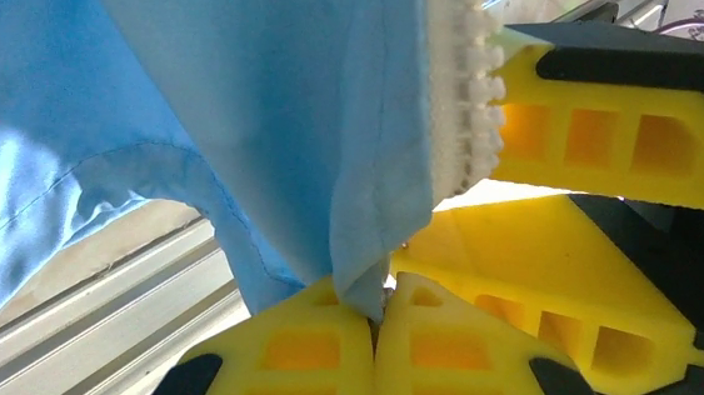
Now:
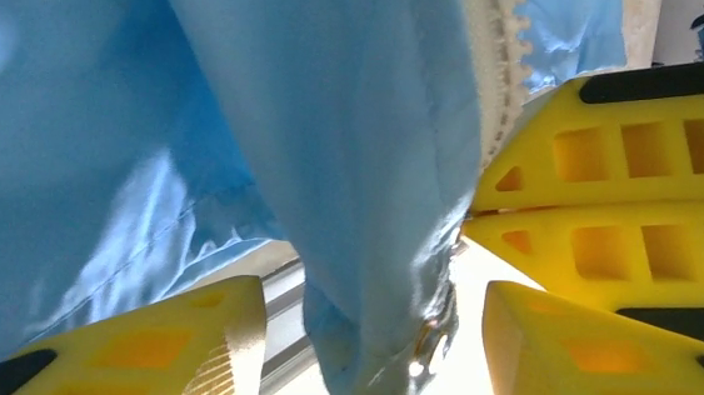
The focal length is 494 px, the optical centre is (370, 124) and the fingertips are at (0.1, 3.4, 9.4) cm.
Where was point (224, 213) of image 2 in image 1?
[117, 173]
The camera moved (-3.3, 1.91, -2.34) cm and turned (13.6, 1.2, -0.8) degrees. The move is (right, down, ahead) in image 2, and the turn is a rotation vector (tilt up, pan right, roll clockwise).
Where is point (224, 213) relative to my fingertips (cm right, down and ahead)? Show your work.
Same point in image 1: (117, 173)
Lens distortion: small
Corrected for the turn = (117, 173) rotated by (-13.6, -1.2, 0.8) degrees = (88, 294)
Parallax in x = 88 − 224 = -136 px
Pixels from centre = 88 − 370 = -282 px
Depth = (focal length × move right − pixels from centre × move ahead) ÷ parallax = (494 × (-3.3) − (-282) × (-2.34)) ÷ (-136) = (-1630.2 − 659.88) ÷ (-136) = -2290.08 ÷ (-136) = 16.8 cm
Right of the camera = (x − centre x) × depth ÷ focal length = (224 − 370) × 16.8 ÷ 494 = -5.0 cm
Down from the camera = (y − centre y) × depth ÷ focal length = (213 − 124) × 16.8 ÷ 494 = 3.0 cm
From the fingertips = (right, down, depth) − fingertips = (-5.0, 3.0, 16.8) − (0.1, 3.4, 9.4) = (-5.1, -0.4, 7.4) cm
Is that point where the fingertips would close? no
